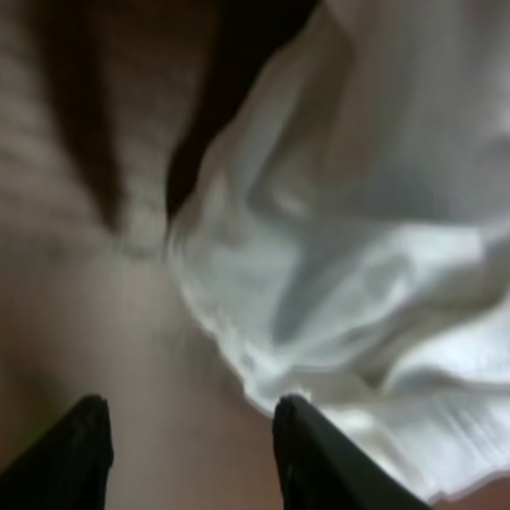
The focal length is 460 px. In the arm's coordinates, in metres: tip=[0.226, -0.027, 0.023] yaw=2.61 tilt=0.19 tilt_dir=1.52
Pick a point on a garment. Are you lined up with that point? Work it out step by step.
Garment: at (425, 296)
Spot straight below the gripper: (178, 303)
Offset right in the picture ≈ 0.062 m
Offset up in the picture ≈ 0.007 m
Picture right, in the arm's axes = (cos(yaw), sin(yaw)) = (cos(2.61), sin(2.61)) = (-0.862, 0.507)
Picture up, in the arm's axes = (-sin(yaw), cos(yaw)) = (-0.507, -0.862)
Move = offset right * picture right + offset up * picture up = 0.062 * (-0.862, 0.507) + 0.007 * (-0.507, -0.862) = (-0.057, 0.025) m
New position = tip + move = (0.226, -0.027) + (-0.057, 0.025) = (0.169, -0.002) m
Length of the move = sqrt((-0.057)^2 + 0.025^2) = 0.062 m
Lined up (within 0.02 m)? 0.062 >= 0.02, so no
